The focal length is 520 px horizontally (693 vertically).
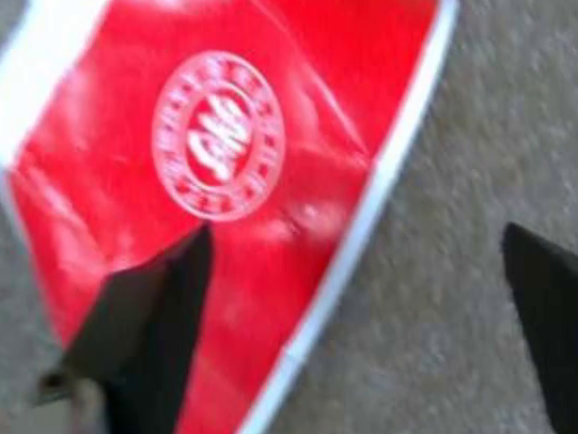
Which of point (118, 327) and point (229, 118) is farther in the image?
point (229, 118)

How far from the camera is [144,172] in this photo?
0.514 feet

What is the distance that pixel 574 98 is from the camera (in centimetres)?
18.9

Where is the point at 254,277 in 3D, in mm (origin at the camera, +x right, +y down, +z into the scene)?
(-10, 14, 155)

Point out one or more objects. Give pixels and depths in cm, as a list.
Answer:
- red wrapper [222, 146]: 15.5 cm

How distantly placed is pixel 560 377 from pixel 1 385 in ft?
0.76

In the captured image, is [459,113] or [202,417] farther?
[459,113]

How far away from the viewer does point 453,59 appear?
20.3cm

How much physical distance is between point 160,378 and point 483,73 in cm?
15.7

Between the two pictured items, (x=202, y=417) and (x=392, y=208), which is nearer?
(x=202, y=417)

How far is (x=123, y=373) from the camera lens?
0.08m

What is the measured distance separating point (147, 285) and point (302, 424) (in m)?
0.12

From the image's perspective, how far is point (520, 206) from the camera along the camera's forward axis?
0.620 ft

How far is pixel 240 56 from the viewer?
0.513 feet

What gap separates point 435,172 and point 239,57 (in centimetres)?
8.6

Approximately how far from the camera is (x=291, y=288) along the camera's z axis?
155 mm

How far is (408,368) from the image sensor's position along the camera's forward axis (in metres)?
0.19

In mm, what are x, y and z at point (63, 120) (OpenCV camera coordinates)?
(-67, -21, 161)
